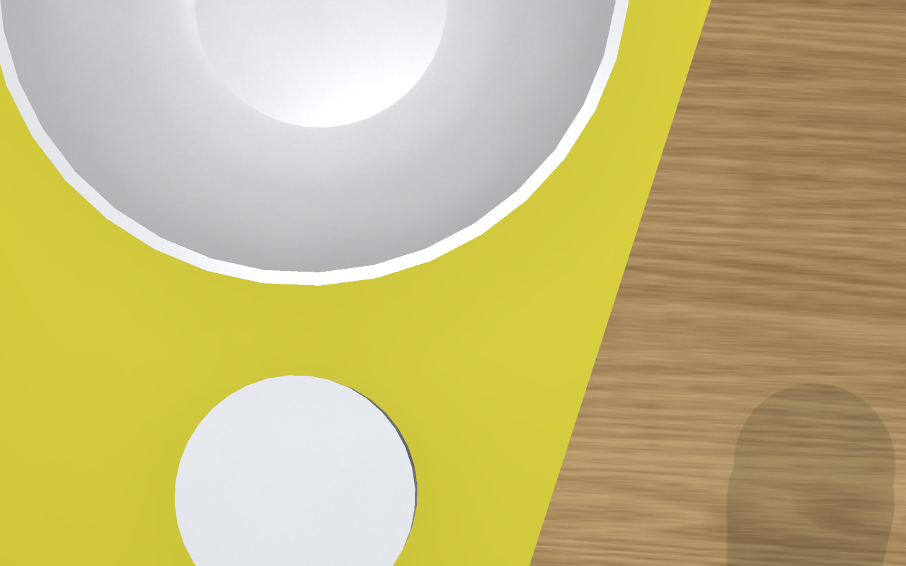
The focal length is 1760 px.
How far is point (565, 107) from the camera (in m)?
0.411
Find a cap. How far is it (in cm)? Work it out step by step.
Position in the image: (296, 479)
Edge pixels: (178, 470), (415, 470)
Size in the image = 415 - 178 = 237 px
Physical size: about 5.6 cm
Depth = focal length * physical size / size in the image = 1760 * 5.6 / 237 = 41.6 cm
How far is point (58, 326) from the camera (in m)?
0.442
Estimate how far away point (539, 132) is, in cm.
41.4
